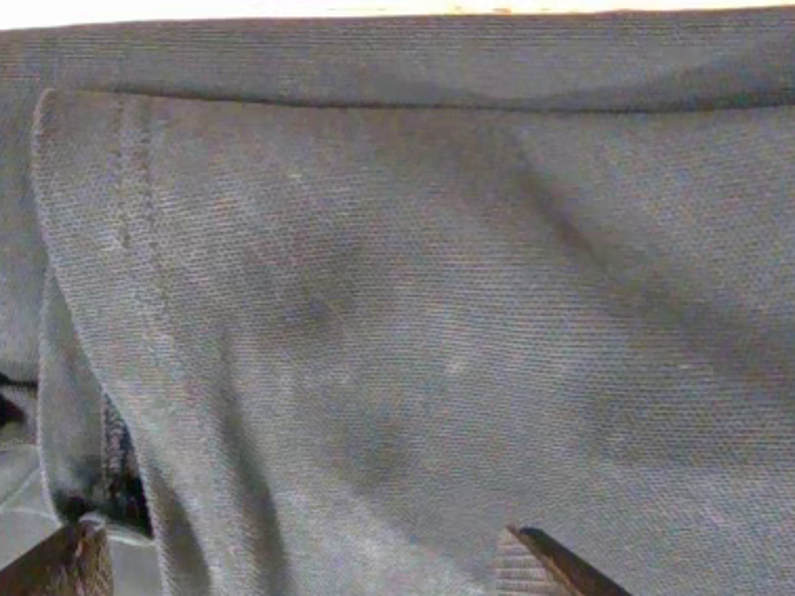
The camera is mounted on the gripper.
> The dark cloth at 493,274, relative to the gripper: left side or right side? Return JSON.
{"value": "right"}
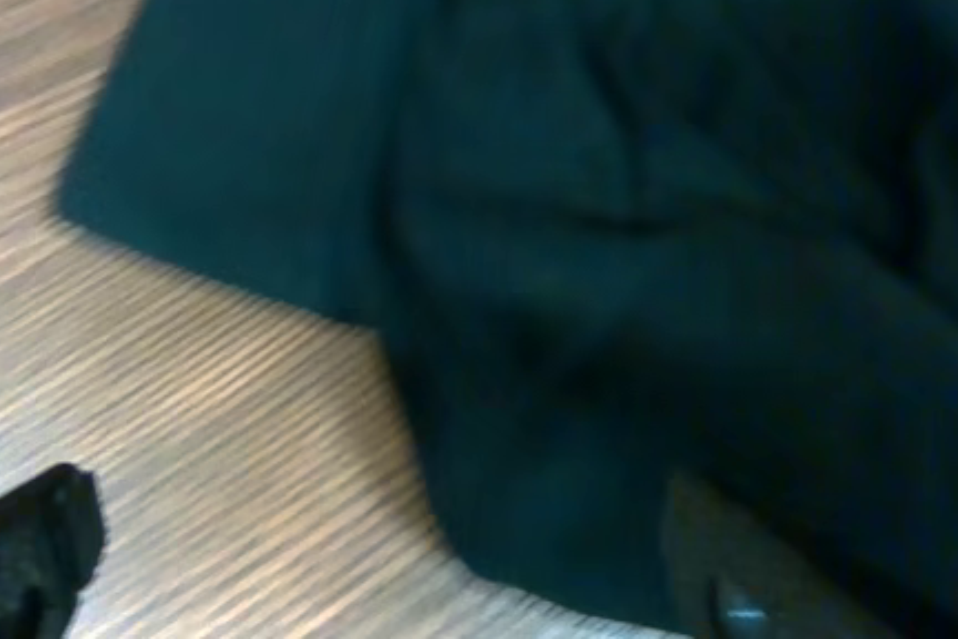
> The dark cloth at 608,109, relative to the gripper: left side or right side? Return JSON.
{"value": "right"}
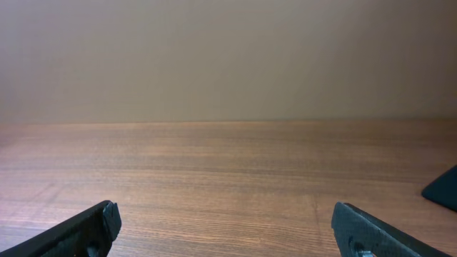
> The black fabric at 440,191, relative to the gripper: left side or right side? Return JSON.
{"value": "right"}
